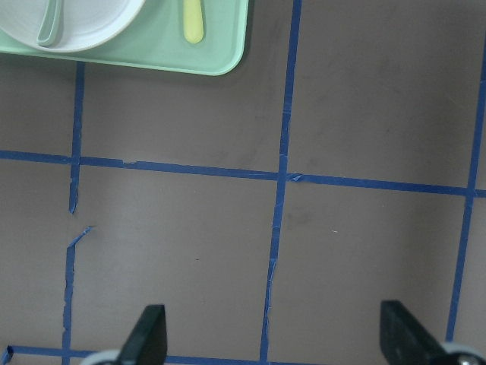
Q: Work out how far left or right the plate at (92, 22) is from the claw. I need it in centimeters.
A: 18.7 cm to the left
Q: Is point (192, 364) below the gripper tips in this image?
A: yes
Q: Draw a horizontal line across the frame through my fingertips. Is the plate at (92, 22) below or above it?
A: above
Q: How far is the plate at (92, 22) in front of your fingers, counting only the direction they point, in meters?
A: 0.260 m
